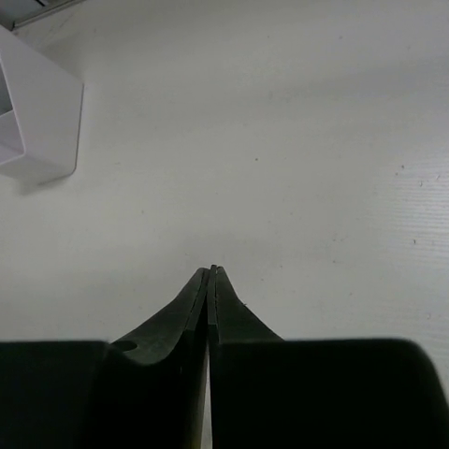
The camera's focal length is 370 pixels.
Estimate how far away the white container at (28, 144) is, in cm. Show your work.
Physical span ≈ 17.0 cm
Edges: (19, 40), (24, 180)
Span in the image = √((24 - 19)² + (180 - 40)²) = 140 px
Distance = focal length × physical span / span in the image = 370 × 17.0 / 140 = 44.9 cm
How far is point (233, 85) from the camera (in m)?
0.384
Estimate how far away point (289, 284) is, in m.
0.310
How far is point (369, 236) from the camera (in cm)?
28.5
